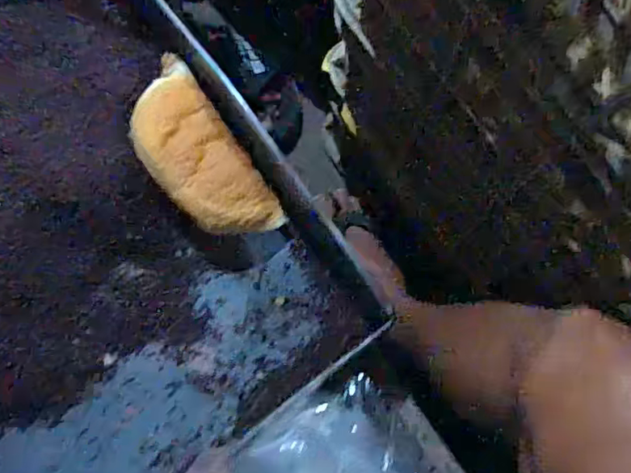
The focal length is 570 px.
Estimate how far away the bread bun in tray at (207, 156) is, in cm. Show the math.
Opposite edges: (162, 59), (280, 227)
Physical size ≈ 17.5 cm
Size in pixels = √((280 - 162)² + (227 - 59)²) = 205 px
Depth = focal length · physical size / size in pixels = 570 · 17.5 / 205 = 48.7 cm
